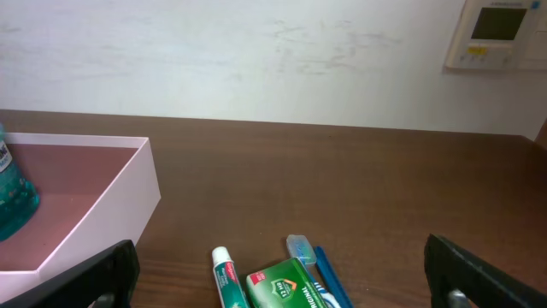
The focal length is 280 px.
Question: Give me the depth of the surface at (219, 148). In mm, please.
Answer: 517

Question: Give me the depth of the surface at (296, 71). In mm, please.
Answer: 574

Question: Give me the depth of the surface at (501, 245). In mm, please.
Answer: 335

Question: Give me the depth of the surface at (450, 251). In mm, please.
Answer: 76

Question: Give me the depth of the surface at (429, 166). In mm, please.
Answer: 493

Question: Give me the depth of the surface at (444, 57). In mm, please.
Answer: 552

